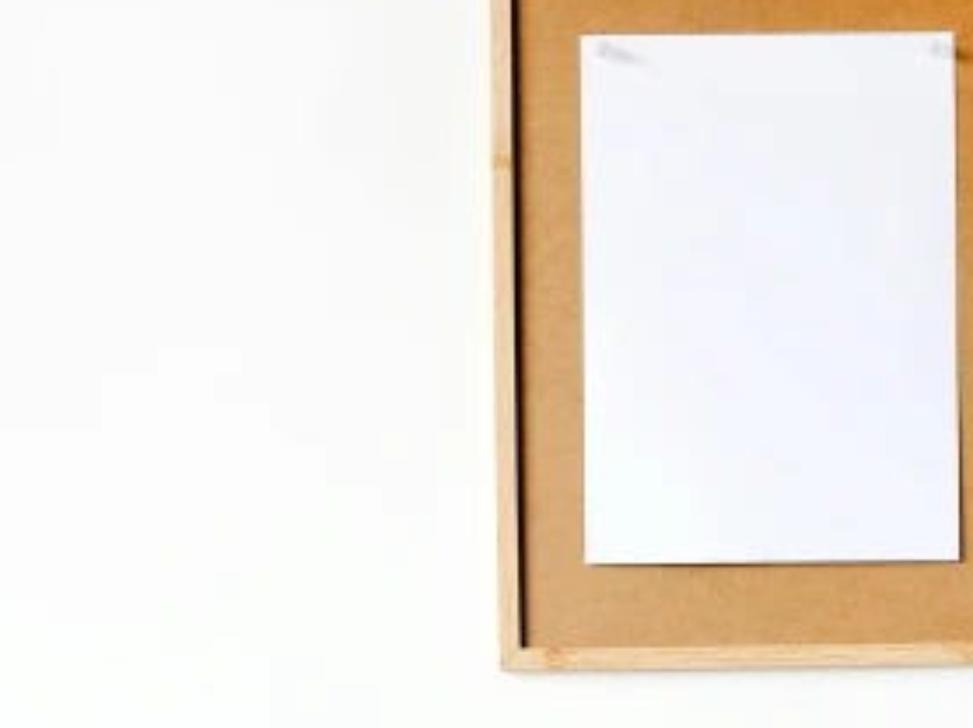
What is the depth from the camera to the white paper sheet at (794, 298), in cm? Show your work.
Opposite edges: (771, 34), (771, 566)
Real size parallel to the image plane ≈ 32.3 cm
Size in the image = 566 - 34 = 532 px
Focal length ≈ 2700 px
Depth = focal length × real size / size in the image = 2700 × 32.3 / 532 = 163.9 cm
